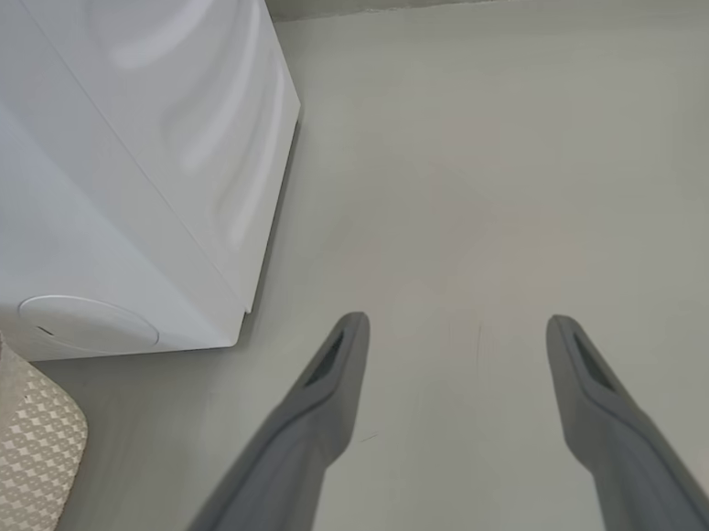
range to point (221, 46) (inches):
17.4
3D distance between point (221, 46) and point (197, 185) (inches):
5.9
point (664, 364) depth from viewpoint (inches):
13.0
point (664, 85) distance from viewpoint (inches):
20.8
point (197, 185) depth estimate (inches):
15.5
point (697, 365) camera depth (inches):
12.7
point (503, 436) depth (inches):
13.4
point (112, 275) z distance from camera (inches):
14.2
